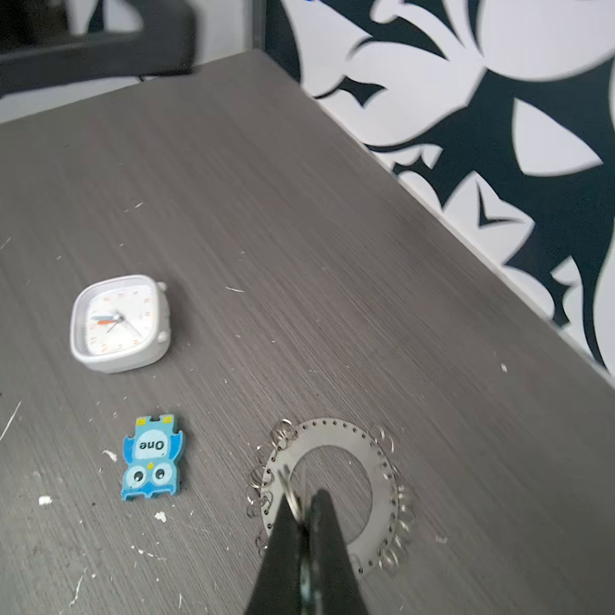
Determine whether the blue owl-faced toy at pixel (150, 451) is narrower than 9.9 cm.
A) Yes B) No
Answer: A)
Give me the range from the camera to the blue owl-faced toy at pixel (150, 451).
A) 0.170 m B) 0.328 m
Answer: B)
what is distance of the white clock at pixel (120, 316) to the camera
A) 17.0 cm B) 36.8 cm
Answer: B)
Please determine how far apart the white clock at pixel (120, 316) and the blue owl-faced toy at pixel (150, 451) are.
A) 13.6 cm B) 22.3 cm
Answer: A)
